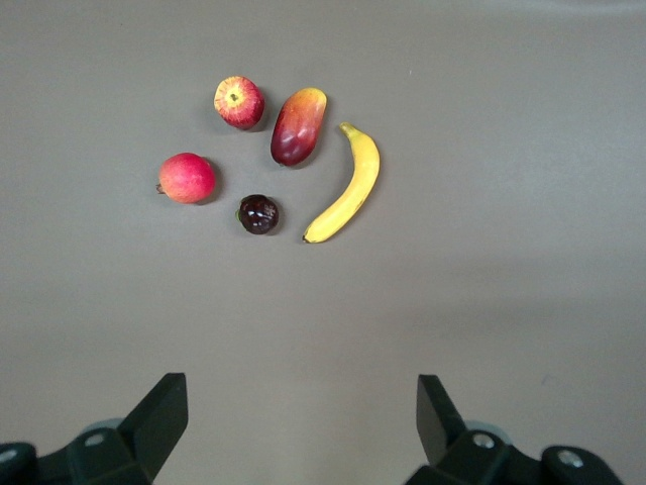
**Question:** Lateral offset direction of the banana relative to the TCP: left or right?
**Answer:** right

**Question:** Measured only along the gripper's pointing direction, how far away from the fingertips is the banana, in cm?
**Answer:** 42.5

**Question:** Please tell me how far I should go up or down in the gripper's own frame to center on the banana. (Unit: cm)
**Answer:** 7.6 up

